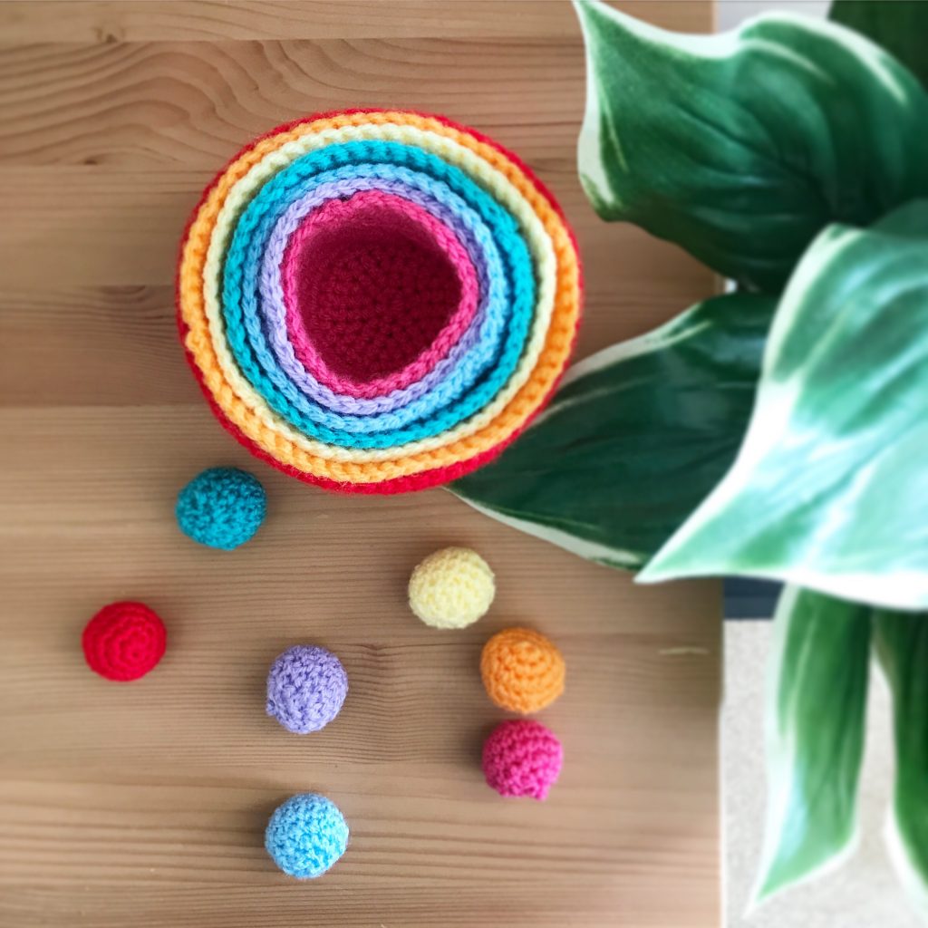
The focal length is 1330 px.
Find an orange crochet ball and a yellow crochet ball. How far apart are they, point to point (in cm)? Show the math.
Orange crochet ball: at (522, 670), depth ≈ 48.1 cm
Yellow crochet ball: at (451, 588), depth ≈ 48.3 cm
Gap in the image plane ≈ 3.9 cm
Depth gap = 48.3 − 48.1 = 0.2 cm
Total distance = √(gap in the image plane² + depth gap²) = √(3.9² + 0.2²) = 3.9 cm
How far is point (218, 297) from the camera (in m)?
0.441
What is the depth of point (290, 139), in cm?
43.9
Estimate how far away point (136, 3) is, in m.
0.510
